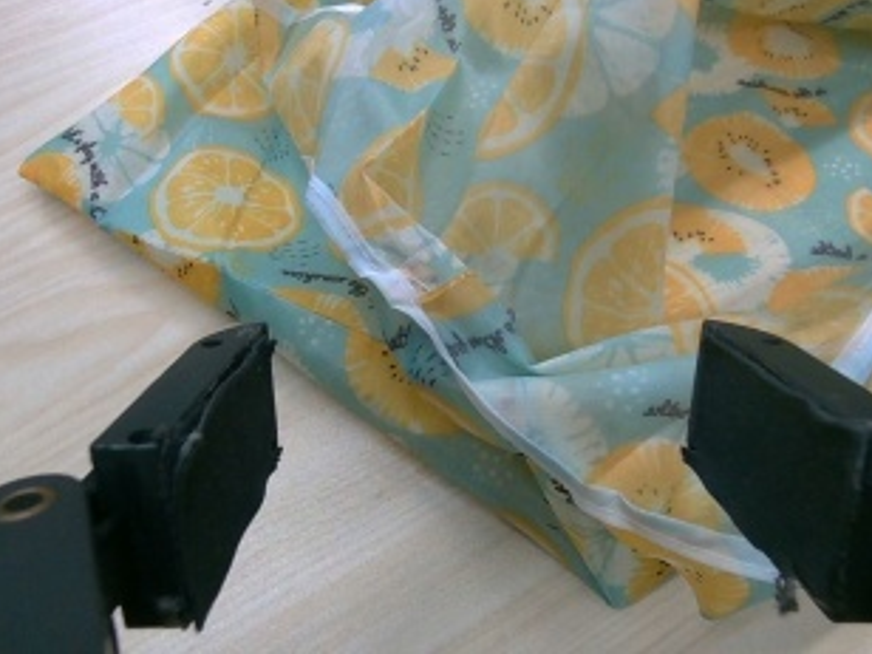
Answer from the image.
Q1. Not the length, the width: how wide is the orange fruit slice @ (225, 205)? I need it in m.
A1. ~0.053 meters

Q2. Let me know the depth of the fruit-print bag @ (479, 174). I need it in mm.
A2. ~166 millimeters

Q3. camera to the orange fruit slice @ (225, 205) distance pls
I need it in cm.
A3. ~22.7 centimeters

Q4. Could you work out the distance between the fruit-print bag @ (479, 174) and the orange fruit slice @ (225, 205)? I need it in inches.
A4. ~4.3 inches

